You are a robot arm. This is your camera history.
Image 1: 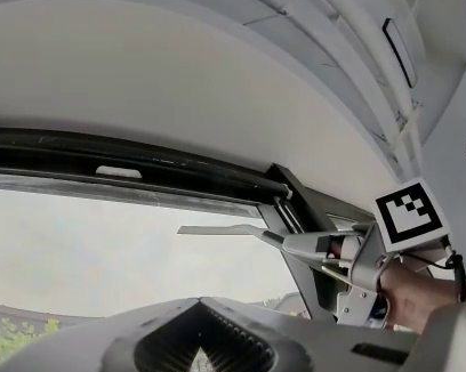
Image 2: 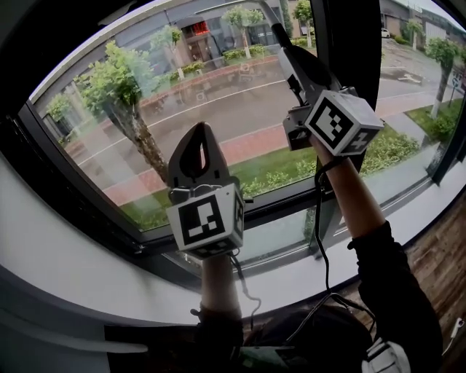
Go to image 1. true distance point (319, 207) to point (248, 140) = 26.9 cm.
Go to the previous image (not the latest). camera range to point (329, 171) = 69.4 cm.
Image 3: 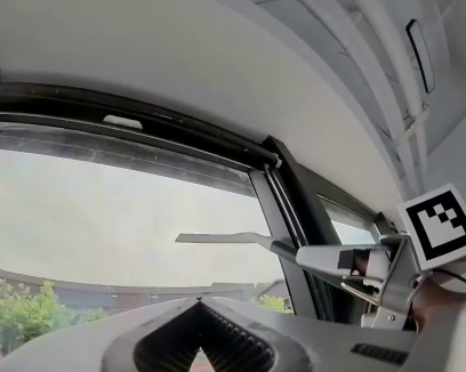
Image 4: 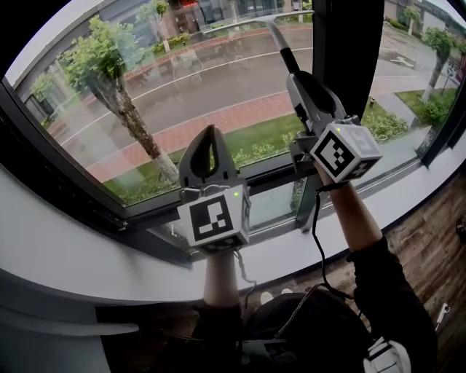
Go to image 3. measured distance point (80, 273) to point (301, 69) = 68.1 cm.
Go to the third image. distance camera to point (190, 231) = 34.1 cm.
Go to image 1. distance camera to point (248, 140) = 48.6 cm.
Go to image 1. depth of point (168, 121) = 37.8 cm.
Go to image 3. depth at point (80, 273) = 18.0 cm.
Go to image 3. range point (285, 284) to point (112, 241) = 39.1 cm.
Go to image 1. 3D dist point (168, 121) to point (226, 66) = 17.6 cm.
